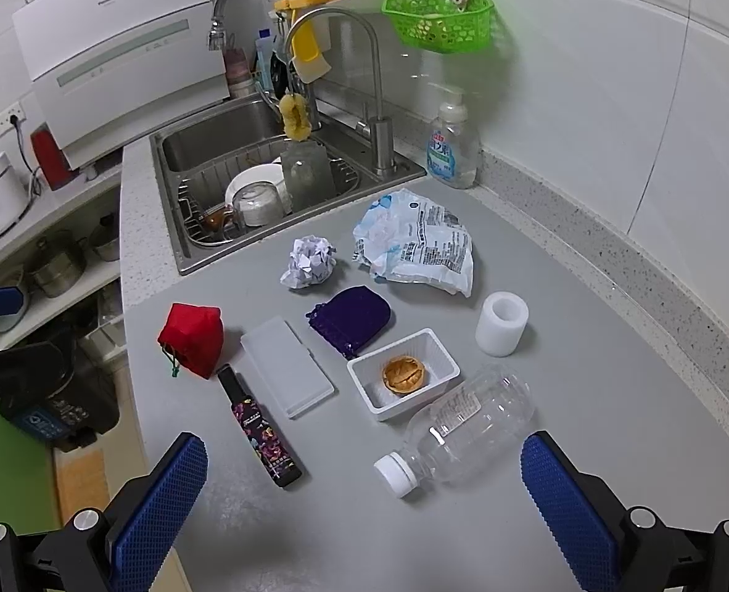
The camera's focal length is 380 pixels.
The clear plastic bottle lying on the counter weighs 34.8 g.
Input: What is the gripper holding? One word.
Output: Nothing
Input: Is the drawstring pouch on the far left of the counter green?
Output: No, it is red.
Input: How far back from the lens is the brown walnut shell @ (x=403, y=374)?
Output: Roughly 12.8 inches.
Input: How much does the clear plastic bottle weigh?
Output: 34.8 g
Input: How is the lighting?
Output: Even, fairly bright indoor light
